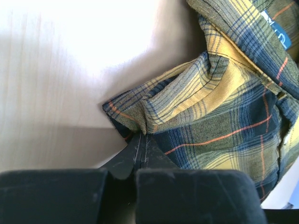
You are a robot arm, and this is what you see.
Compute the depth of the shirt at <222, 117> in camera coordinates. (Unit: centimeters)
roughly 17.4 cm

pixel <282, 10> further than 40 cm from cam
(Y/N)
N

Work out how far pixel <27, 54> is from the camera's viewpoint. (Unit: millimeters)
roughly 92 mm

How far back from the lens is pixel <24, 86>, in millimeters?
roughly 94 mm

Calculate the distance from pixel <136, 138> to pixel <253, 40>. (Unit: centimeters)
roughly 12.0 cm

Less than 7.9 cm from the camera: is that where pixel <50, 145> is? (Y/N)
N

